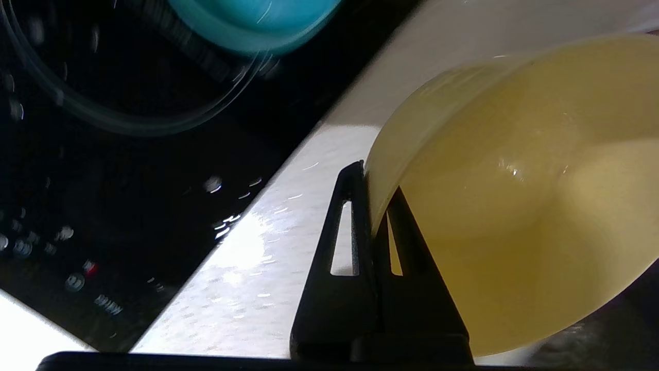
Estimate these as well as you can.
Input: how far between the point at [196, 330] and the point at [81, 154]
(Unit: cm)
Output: 17.7
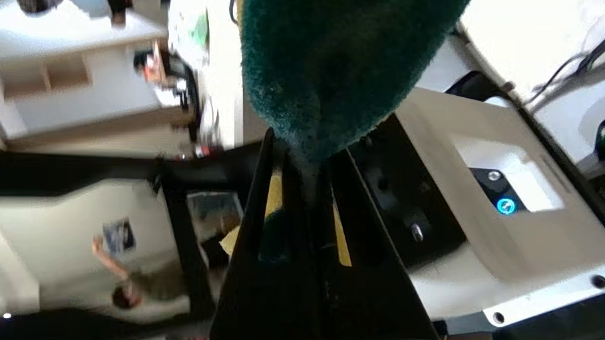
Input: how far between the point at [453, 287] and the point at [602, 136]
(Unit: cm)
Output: 93.0
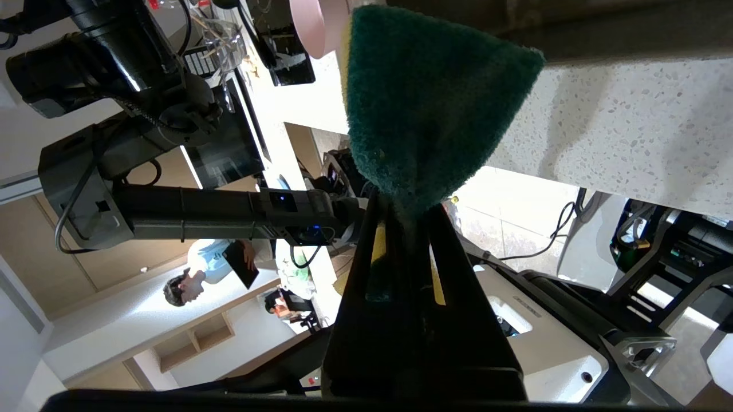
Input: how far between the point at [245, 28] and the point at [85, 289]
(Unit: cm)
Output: 306.8
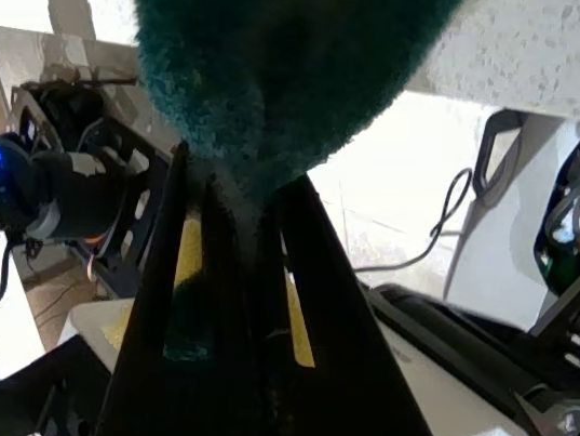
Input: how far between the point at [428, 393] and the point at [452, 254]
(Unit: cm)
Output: 84.9
